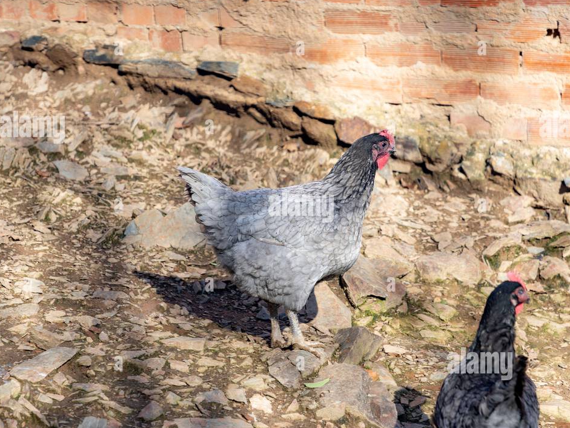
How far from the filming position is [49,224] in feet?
17.2

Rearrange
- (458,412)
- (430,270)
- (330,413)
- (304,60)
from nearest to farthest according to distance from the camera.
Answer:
(458,412) < (330,413) < (430,270) < (304,60)

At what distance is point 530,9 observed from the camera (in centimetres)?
553

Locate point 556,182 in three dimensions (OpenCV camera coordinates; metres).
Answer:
(2.11, -0.24, 5.54)

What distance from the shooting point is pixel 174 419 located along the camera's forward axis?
3.49 meters

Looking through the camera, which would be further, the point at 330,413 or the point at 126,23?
the point at 126,23

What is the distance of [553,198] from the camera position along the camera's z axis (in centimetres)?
555

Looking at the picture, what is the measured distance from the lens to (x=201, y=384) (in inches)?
151

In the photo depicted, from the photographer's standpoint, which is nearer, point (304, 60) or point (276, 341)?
point (276, 341)

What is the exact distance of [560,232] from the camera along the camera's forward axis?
17.5 ft

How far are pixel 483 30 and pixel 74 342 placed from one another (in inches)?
152

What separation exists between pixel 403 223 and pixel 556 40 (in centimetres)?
182

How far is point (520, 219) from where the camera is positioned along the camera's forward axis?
553 cm

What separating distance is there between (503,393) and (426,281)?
7.72 feet

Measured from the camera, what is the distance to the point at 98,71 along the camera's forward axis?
6729 mm

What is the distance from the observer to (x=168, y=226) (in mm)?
5305

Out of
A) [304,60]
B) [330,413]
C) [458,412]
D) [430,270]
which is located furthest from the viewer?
[304,60]

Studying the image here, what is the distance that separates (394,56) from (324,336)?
2563 millimetres

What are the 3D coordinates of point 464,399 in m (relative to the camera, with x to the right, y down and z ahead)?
(0.75, 0.77, 2.97)

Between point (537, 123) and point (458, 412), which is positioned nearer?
point (458, 412)

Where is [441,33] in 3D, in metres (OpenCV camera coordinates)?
(1.25, -1.44, 5.77)

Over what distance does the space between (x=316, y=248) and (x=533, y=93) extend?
263 centimetres

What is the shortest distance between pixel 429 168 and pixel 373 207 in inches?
23.5
